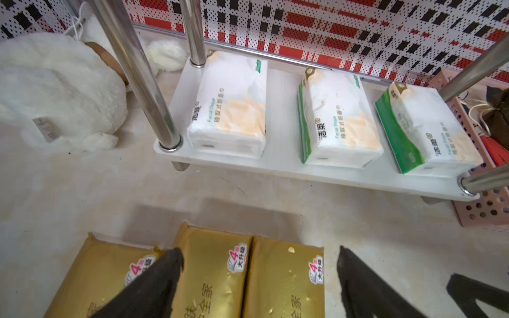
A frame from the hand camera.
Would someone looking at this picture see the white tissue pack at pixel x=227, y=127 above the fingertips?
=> yes
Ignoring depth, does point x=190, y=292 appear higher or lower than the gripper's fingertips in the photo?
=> lower
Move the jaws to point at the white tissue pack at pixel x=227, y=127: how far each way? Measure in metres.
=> 0.033 metres left, 0.026 metres up
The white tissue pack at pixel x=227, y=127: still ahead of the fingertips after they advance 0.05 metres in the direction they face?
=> yes
